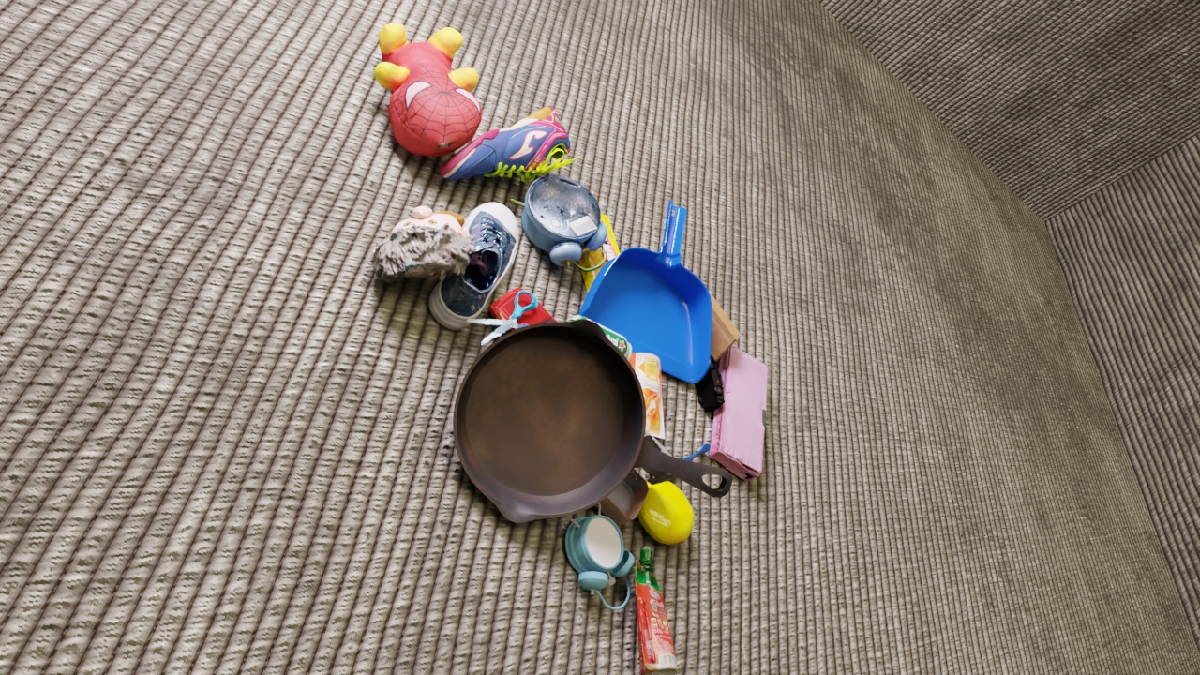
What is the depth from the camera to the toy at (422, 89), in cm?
120.6
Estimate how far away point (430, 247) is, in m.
1.033
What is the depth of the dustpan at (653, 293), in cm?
132.4
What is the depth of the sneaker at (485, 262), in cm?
114.2
